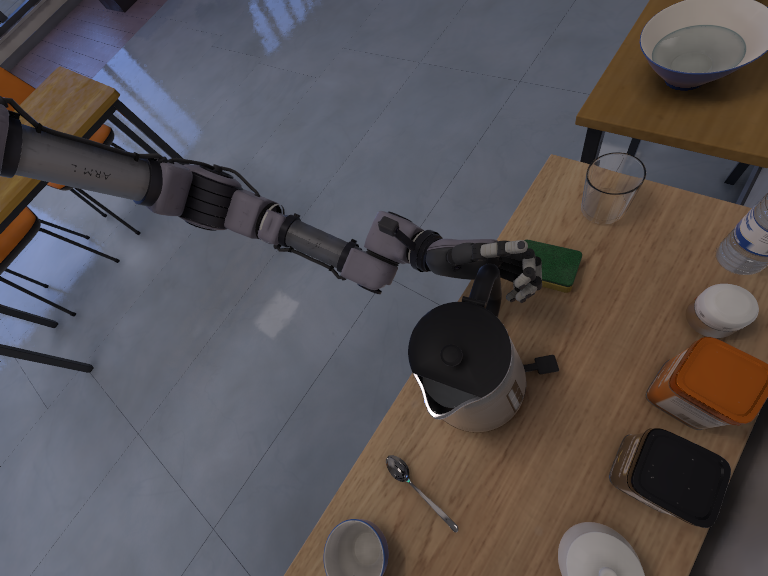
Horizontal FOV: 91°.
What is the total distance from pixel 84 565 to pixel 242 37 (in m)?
3.325

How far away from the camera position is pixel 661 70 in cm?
64.8

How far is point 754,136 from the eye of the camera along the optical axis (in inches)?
24.81

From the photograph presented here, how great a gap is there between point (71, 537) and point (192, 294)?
1.146 meters

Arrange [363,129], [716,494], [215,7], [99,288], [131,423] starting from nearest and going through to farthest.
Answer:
[716,494], [131,423], [363,129], [99,288], [215,7]

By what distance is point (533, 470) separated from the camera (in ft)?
1.763

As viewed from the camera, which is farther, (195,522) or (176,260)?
(176,260)

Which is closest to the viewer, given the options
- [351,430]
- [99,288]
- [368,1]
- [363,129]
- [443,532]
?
[443,532]

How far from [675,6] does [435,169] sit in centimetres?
117.4

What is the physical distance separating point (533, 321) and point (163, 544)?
5.588 feet

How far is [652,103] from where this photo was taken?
28.01 inches

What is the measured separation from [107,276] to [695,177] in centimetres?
294.9

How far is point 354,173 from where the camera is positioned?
1.971m

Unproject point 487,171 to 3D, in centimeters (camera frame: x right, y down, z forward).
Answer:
(47.2, -53.1, 172.7)

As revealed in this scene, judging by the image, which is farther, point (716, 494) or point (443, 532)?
point (443, 532)

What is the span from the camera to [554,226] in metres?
0.673

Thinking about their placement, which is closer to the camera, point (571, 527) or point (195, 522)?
point (571, 527)

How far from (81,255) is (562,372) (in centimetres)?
286.9

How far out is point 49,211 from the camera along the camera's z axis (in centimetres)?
272.4

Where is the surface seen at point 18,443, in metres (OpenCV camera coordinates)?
(-1.861, 0.792, 1.929)

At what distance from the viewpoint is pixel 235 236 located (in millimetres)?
2051

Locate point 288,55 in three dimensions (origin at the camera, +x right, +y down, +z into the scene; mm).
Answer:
(-654, -1593, 2595)

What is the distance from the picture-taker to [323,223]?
189.9 cm
